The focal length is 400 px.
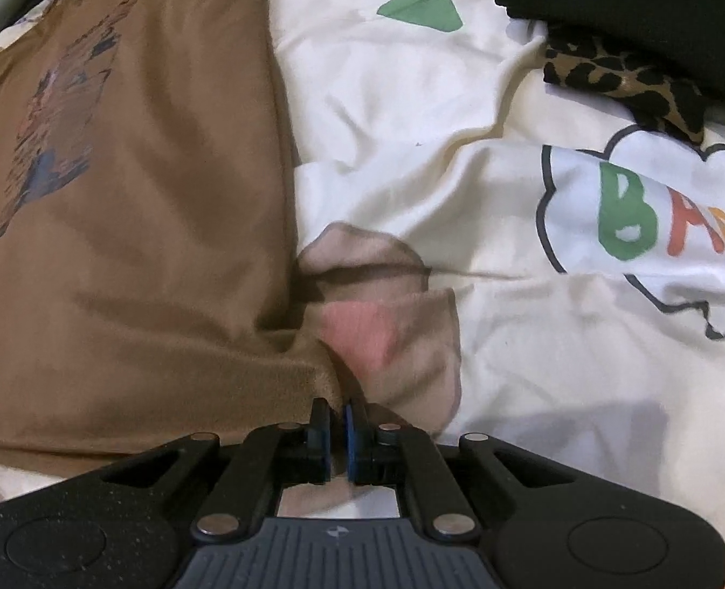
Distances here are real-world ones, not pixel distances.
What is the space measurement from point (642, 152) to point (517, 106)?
0.071 meters

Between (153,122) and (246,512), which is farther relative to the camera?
(153,122)

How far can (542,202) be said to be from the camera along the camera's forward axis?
0.170m

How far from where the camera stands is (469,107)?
186mm

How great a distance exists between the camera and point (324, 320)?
17.4 centimetres

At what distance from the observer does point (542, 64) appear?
18.0 centimetres

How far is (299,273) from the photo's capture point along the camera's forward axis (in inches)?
6.95

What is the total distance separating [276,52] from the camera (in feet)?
0.775

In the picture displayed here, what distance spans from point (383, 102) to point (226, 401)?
175 millimetres

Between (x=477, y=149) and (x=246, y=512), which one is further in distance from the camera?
(x=477, y=149)

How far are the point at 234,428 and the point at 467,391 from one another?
101 mm

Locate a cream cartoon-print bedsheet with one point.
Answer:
(532, 379)

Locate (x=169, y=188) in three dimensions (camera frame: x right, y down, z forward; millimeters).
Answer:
(-95, -53, 177)

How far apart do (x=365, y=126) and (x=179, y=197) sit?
0.105 meters

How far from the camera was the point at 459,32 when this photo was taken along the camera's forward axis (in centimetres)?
20.1

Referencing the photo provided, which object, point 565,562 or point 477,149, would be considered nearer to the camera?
point 565,562

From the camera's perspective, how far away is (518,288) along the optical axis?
6.86 inches

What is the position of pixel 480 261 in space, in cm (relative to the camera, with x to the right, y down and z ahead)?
(5.4, -1.6, 17.9)
